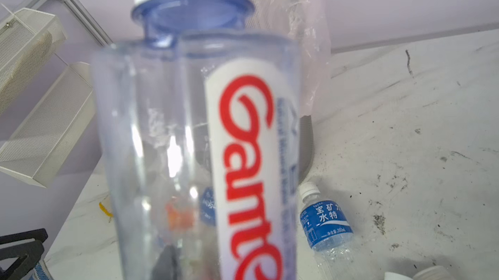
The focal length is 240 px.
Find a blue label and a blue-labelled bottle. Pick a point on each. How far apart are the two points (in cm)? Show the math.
Blue label: at (324, 222), depth ≈ 34.2 cm
Blue-labelled bottle: at (350, 274), depth ≈ 34.6 cm
Gap in the image plane ≈ 8.2 cm
Depth gap = 34.6 - 34.2 = 0.4 cm
Straight-line distance = √(gap in the image plane² + depth gap²) = √(8.2² + 0.4²) = 8.2 cm
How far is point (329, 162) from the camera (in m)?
0.451
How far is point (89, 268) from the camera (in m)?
0.549
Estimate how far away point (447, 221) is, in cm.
33.4
